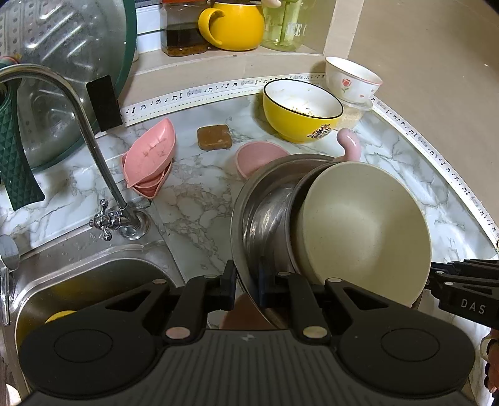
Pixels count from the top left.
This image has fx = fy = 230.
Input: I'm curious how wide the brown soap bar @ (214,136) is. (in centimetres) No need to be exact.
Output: 5 cm
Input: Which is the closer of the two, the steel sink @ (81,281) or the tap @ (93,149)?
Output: the tap
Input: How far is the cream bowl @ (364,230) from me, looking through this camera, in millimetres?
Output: 173 mm
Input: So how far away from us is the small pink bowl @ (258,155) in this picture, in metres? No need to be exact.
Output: 0.27 m
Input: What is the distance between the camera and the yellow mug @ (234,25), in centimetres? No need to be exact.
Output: 27 cm
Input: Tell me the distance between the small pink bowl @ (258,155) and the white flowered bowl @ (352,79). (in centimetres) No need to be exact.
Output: 23 cm
